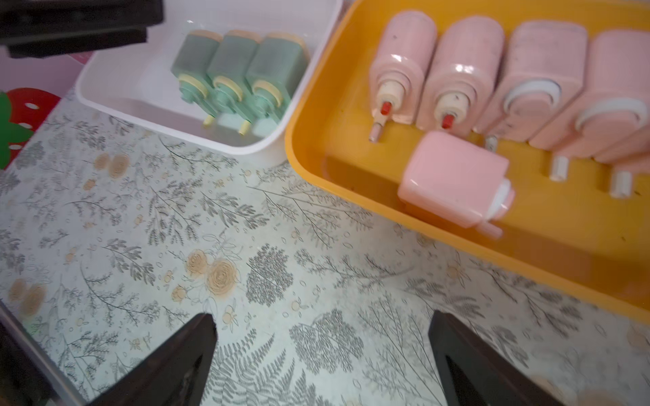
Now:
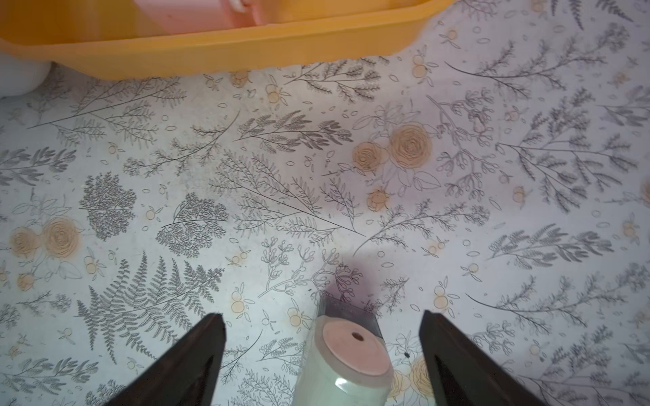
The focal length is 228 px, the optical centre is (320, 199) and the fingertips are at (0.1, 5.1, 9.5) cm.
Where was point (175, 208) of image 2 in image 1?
[318, 314]
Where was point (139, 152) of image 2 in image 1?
[313, 248]
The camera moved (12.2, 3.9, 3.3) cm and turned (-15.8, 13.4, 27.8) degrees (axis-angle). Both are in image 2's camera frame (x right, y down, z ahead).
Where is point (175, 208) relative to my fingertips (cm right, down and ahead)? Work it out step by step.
Match in image 1: (318, 314)
Lens distortion: small
Without the rotation = (318, 314) rotated by (15.8, -13.4, -27.8) degrees = (304, 247)
Disparity in x = 304 − 175 = 129 px
Pixels from centre = 304 − 320 = -16 px
Depth = (focal length × move right − pixels from centre × move ahead) / disparity = (228 × 12.2 − (-16) × 3.3) / 129 = (2781.6 − (-52.8)) / 129 = 2834.4 / 129 = 22.0 cm
Right of the camera = (x − centre x) × depth / focal length = (175 − 320) × 22.0 / 228 = -14.0 cm
Down from the camera = (y − centre y) × depth / focal length = (208 − 199) × 22.0 / 228 = 0.9 cm
Offset = (right, down, depth) − fingertips = (-14.0, 0.9, 22.0) − (0.1, 5.1, 9.5) = (-14.1, -4.2, 12.5) cm
Between the fingers? no
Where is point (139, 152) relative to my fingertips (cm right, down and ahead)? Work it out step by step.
Match in image 1: (313, 248)
Lens distortion: small
Without the rotation = (313, 248) rotated by (15.8, -13.4, -27.8) degrees = (270, 197)
Disparity in x = 270 − 139 = 131 px
Pixels from centre = 270 − 320 = -50 px
Depth = (focal length × move right − pixels from centre × move ahead) / disparity = (228 × 12.2 − (-50) × 3.3) / 131 = (2781.6 − (-165)) / 131 = 2946.6 / 131 = 22.5 cm
Right of the camera ≈ -18.0 cm
Down from the camera ≈ -4.3 cm
Offset = (right, down, depth) − fingertips = (-18.0, -4.3, 22.5) − (0.1, 5.1, 9.5) = (-18.1, -9.4, 13.0) cm
Between the fingers? no
